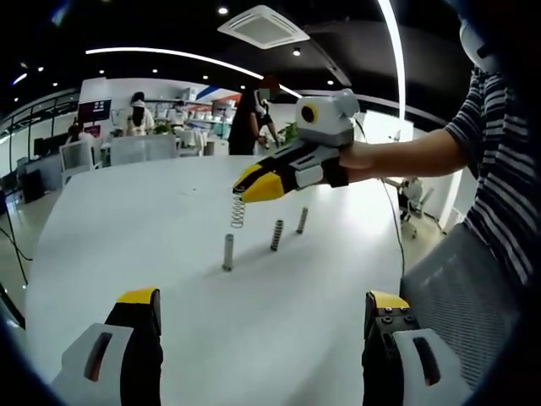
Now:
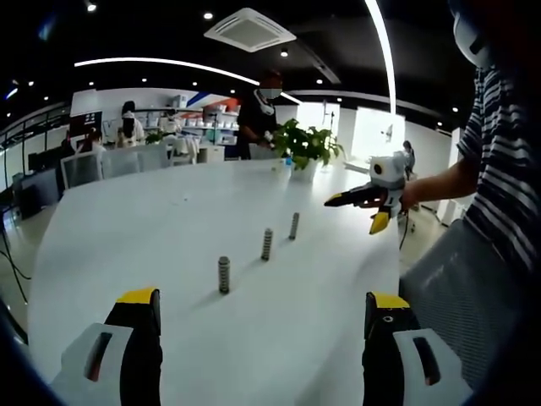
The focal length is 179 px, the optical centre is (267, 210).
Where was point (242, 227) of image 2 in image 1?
[250, 219]
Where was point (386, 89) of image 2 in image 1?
[396, 94]
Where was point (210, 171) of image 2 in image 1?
[218, 163]
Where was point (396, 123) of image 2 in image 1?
[404, 128]
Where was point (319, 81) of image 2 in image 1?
[330, 82]
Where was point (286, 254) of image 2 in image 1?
[293, 246]
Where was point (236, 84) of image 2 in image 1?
[247, 80]
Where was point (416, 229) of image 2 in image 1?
[417, 236]
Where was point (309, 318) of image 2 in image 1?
[315, 309]
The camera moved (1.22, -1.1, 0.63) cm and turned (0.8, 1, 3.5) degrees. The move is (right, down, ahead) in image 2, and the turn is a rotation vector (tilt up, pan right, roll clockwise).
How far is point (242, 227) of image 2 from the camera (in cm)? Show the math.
In image 1: (250, 219)
Lens distortion: small
Without the rotation = (250, 219) rotated by (-0.8, -1, -3.5) degrees = (247, 223)
Shift in x = 247 - 242 = 5 px, too small to triangulate
Depth: about 39.7 cm
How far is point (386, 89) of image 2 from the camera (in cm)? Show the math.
In image 1: (396, 94)
Lens distortion: too large to triangulate
Depth: about 311.1 cm
